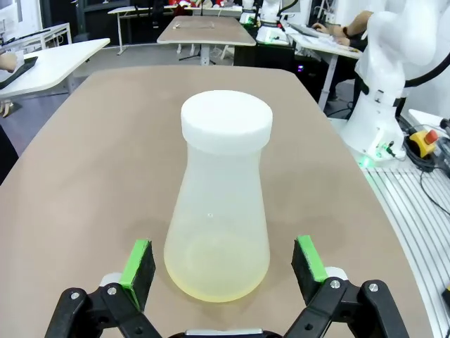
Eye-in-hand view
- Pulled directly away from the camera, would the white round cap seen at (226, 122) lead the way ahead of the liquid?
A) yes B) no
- B)
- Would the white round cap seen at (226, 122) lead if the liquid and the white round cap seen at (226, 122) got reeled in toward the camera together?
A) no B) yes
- B)
